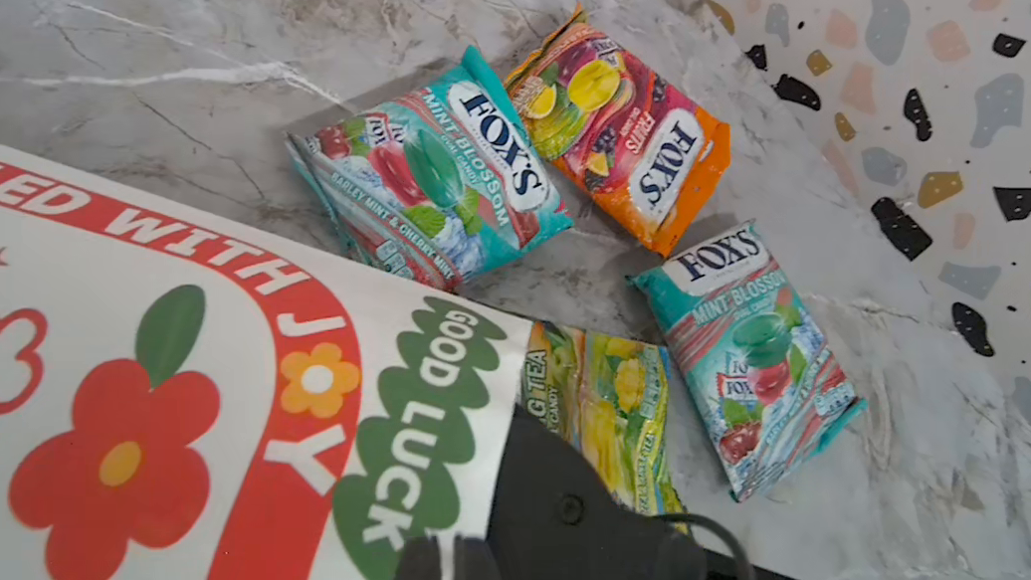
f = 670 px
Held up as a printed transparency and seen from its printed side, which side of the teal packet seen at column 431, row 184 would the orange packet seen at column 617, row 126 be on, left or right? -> right
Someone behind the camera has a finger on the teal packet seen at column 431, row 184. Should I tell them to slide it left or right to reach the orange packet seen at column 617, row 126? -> right
